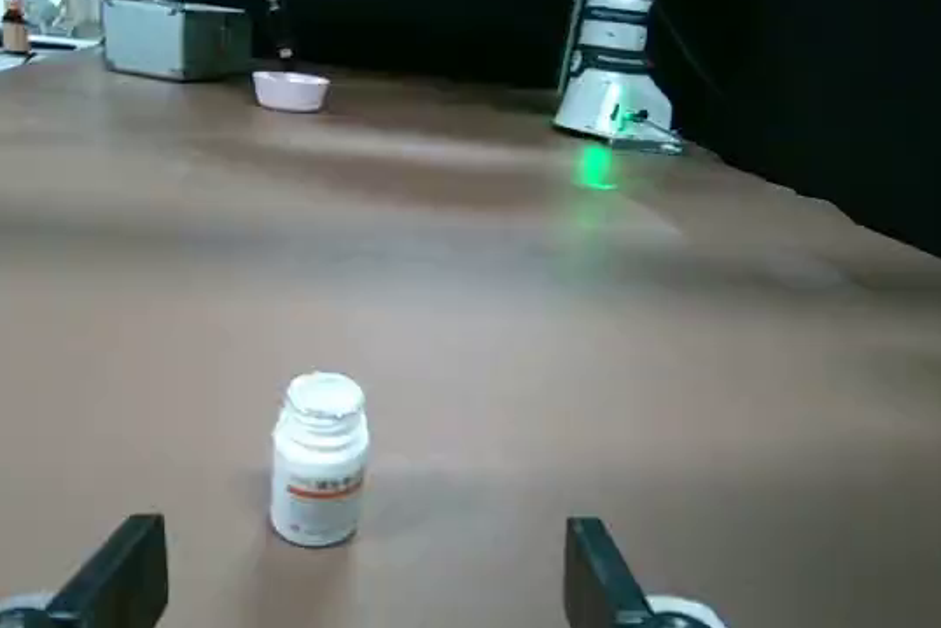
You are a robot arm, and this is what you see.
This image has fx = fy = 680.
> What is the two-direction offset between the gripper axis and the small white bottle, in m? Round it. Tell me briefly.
0.02 m left and 0.00 m up should do it.
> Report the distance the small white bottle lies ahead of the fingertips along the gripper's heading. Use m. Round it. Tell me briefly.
Around 0.07 m to go.
